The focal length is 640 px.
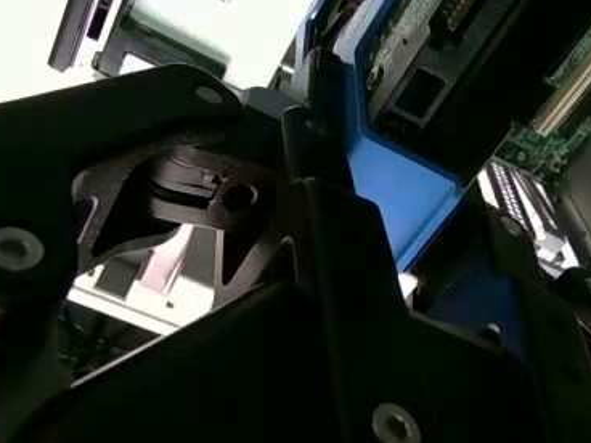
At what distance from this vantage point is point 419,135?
128 millimetres

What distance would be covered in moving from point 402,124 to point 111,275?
1.633ft

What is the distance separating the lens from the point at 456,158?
0.127 metres

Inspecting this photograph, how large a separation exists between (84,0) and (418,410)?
27.4 cm

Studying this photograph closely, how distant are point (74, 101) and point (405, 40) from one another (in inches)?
2.75

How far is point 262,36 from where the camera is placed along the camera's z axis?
30.6 centimetres

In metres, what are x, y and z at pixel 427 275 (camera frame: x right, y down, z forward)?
(0.027, 0.011, 0.131)

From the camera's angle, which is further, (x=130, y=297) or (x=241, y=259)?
(x=130, y=297)

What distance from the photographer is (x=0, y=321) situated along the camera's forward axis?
0.067 metres

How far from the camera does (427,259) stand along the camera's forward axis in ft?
0.434

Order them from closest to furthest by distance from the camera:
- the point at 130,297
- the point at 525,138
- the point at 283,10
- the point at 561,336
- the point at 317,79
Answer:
the point at 561,336 → the point at 317,79 → the point at 283,10 → the point at 525,138 → the point at 130,297

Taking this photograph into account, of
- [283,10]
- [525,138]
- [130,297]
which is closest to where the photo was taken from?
[283,10]

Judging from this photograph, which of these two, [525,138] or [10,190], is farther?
[525,138]

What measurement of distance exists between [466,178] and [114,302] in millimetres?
558

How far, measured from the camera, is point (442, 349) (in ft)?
0.288

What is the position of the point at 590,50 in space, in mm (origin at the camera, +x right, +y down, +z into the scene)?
(212, -122, 434)

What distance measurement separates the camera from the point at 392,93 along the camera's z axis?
128 mm

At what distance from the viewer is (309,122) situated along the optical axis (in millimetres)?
117

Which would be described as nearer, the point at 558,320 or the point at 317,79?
the point at 558,320

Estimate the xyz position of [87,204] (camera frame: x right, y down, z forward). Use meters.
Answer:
(-0.029, -0.003, 0.091)

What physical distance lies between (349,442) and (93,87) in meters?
0.065

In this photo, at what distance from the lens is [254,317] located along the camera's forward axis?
8.1 cm

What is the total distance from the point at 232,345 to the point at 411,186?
0.061 m
